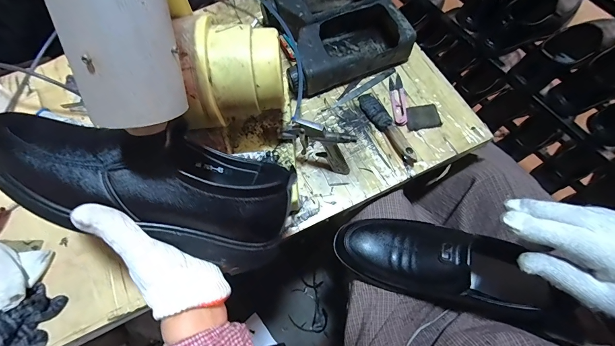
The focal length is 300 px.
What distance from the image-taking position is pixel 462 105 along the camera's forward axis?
524mm

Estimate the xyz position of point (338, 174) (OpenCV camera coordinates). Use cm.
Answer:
(5.0, 0.2, 48.2)

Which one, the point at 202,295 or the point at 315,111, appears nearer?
the point at 202,295

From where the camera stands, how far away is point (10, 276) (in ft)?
1.33

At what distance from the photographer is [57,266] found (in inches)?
17.53

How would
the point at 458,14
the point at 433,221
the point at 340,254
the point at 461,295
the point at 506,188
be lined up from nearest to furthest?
the point at 461,295 < the point at 340,254 < the point at 506,188 < the point at 433,221 < the point at 458,14

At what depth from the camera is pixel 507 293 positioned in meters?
0.39

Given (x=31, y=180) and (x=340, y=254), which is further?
(x=340, y=254)

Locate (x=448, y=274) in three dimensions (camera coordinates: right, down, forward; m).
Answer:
(0.165, 0.118, 0.356)

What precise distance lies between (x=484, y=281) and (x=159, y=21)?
1.511 ft

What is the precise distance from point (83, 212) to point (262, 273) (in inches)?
27.93

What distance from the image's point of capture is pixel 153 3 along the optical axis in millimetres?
180

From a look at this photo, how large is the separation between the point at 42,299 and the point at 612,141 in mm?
1024

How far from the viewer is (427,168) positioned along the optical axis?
477 mm

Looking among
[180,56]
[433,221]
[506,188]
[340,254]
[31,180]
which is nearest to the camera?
[31,180]

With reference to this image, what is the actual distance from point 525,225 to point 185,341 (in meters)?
0.32

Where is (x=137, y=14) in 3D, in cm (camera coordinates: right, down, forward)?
(-9.6, -9.0, 17.2)

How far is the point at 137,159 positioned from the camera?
9.94 inches

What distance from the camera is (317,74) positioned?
19.27 inches

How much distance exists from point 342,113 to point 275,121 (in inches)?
5.10

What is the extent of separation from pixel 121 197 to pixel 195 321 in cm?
12.1

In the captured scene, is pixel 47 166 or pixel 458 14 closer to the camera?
pixel 47 166

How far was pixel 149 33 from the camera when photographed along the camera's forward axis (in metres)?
0.18
